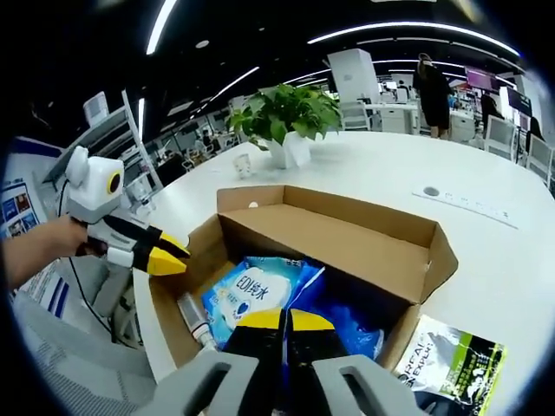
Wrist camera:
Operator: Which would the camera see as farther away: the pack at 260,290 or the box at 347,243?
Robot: the box
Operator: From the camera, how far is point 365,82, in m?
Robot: 3.549 m
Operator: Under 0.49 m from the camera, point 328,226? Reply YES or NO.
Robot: YES
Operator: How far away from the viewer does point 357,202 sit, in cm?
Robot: 27.1 cm
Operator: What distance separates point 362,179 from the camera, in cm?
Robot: 42.8 cm
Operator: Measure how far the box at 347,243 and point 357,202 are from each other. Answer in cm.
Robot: 10.1 cm
